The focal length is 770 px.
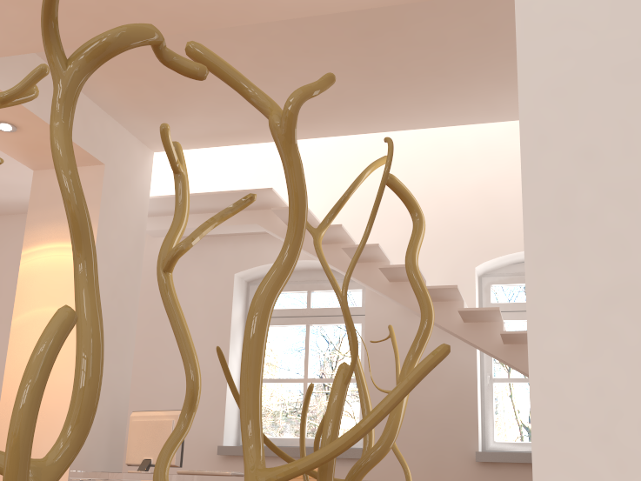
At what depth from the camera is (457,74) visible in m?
5.20

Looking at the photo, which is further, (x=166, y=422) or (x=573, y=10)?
(x=166, y=422)

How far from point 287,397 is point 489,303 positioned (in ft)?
10.3

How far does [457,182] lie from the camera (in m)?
7.10

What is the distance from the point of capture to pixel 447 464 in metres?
6.39

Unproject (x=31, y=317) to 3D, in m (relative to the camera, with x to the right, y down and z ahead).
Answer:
(-2.12, 0.57, 5.67)

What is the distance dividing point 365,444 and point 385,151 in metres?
6.87

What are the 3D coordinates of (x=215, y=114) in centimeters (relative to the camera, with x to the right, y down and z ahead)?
(-80, -96, 590)

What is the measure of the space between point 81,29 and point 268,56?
52.7 inches

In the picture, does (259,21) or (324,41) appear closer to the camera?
(259,21)

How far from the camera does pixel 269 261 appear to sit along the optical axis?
24.2 ft

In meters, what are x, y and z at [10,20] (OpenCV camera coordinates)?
(-1.60, -1.14, 4.05)

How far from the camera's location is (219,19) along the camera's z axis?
3.97 metres

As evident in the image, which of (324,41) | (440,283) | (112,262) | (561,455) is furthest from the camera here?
(440,283)

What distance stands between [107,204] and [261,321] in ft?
18.2

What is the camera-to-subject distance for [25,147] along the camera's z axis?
18.5 feet

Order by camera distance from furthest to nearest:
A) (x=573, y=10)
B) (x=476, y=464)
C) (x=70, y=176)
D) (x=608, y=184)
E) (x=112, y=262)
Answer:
(x=476, y=464)
(x=112, y=262)
(x=70, y=176)
(x=573, y=10)
(x=608, y=184)

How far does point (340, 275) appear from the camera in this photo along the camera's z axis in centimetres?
752

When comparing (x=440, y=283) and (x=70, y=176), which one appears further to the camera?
(x=440, y=283)

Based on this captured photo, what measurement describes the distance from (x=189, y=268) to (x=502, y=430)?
12.5 feet

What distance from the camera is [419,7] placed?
4487 millimetres

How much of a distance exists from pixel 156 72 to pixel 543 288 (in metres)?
5.31

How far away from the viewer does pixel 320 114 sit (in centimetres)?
584
